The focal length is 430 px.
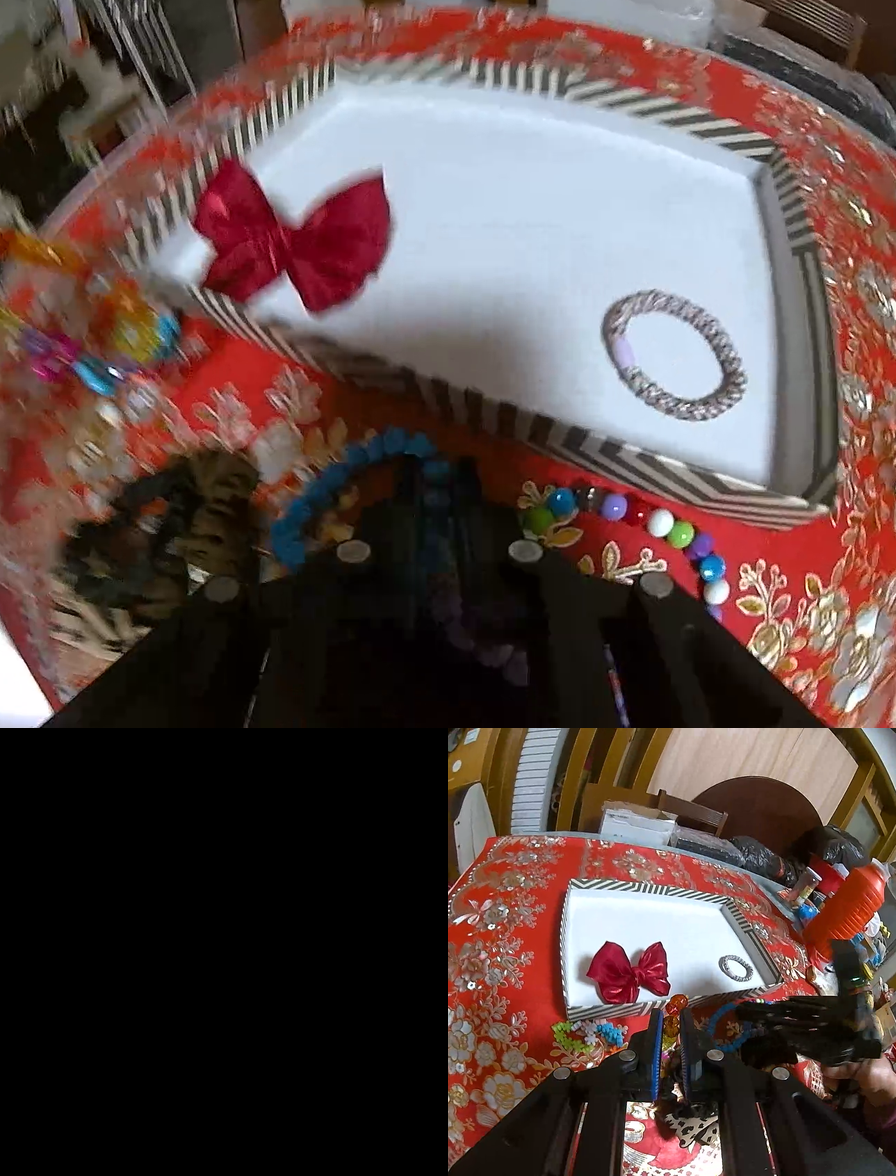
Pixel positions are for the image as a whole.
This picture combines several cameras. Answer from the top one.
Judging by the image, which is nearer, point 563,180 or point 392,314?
point 392,314

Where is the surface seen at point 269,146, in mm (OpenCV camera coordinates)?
(-121, -150, 246)

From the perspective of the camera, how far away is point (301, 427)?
0.158 m

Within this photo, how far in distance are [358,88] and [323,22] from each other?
1.192 feet

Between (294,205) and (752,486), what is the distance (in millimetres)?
253

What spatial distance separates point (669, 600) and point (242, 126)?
30.7cm

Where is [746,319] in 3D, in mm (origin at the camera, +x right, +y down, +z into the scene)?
(138, -20, 161)

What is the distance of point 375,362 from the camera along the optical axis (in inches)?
5.08

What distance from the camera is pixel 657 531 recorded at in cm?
12.1

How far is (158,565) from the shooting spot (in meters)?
0.108

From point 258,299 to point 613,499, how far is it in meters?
0.175

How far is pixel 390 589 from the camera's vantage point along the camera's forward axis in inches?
2.82

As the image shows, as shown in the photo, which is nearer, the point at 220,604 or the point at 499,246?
the point at 220,604

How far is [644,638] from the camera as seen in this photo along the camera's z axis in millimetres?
57

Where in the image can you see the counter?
[796, 551]

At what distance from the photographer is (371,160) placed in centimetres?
23.9

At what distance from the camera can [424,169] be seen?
228mm

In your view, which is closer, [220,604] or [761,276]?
[220,604]

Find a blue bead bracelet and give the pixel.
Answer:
(324,503)
